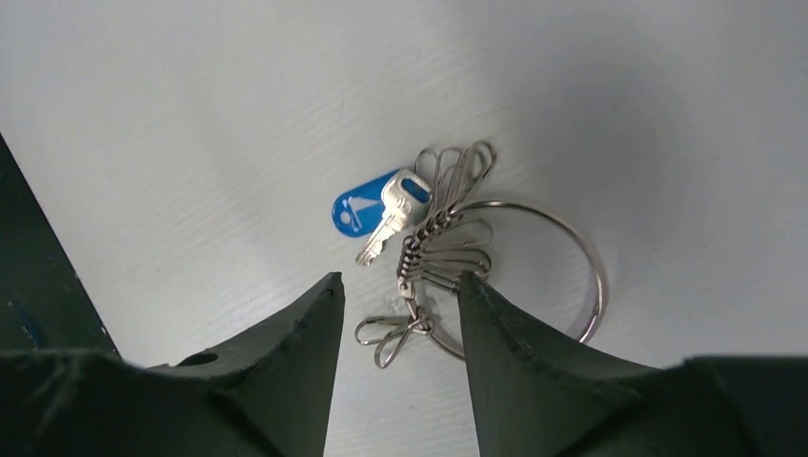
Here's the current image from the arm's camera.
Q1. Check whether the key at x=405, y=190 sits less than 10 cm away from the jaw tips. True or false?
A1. True

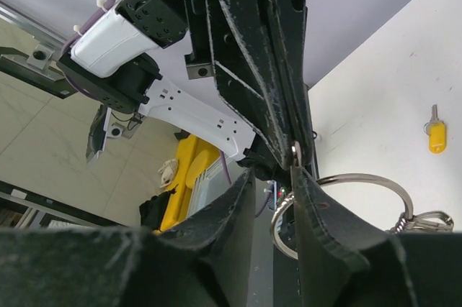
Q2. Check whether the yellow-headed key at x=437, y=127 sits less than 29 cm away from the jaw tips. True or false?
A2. False

